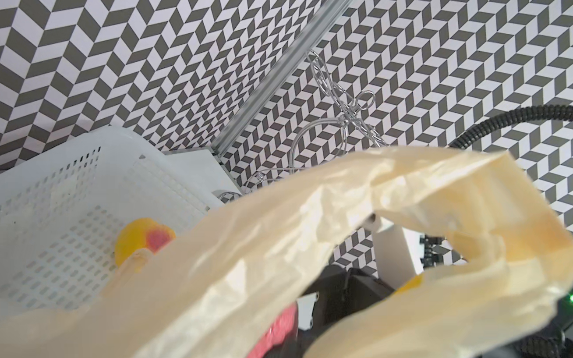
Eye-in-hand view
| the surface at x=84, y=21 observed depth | 11.9 in |
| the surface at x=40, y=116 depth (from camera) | 13.9 in |
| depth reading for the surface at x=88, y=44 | 12.7 in |
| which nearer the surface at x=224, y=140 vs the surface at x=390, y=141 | the surface at x=390, y=141 |
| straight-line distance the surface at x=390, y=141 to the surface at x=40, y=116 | 23.6 in |
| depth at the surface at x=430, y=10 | 22.4 in |
